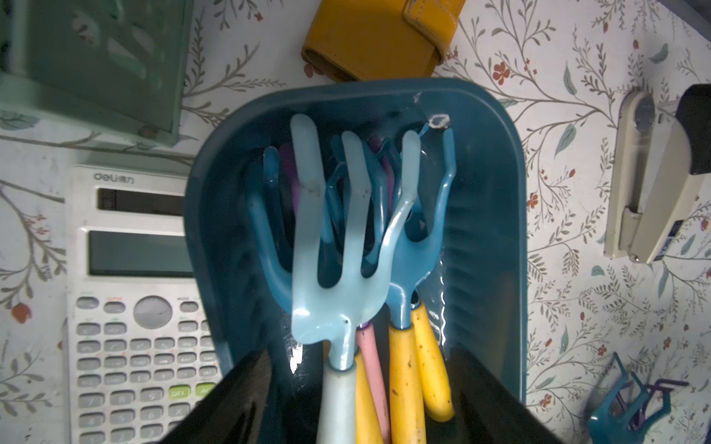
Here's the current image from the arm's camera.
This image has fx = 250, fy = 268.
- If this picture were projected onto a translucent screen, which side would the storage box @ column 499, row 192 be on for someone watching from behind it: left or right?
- left
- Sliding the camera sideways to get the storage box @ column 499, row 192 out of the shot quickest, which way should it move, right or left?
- left
